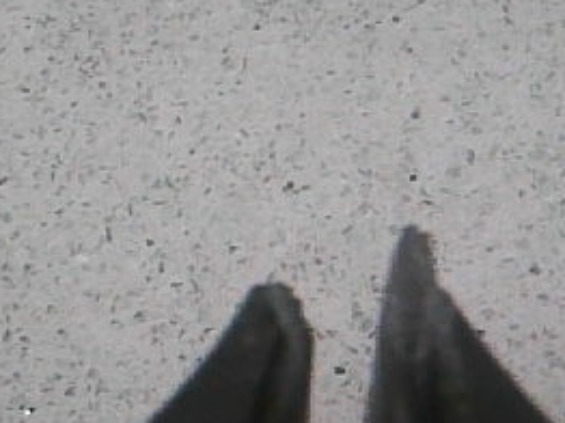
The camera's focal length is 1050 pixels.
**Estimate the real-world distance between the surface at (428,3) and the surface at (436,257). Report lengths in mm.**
81 millimetres

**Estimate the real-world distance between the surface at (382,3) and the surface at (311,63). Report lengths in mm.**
29 millimetres

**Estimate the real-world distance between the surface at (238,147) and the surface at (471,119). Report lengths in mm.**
65 millimetres

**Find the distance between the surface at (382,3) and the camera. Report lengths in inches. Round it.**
12 inches

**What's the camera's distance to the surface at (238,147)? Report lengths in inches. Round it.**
12 inches

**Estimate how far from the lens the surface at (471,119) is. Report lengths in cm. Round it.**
29 centimetres

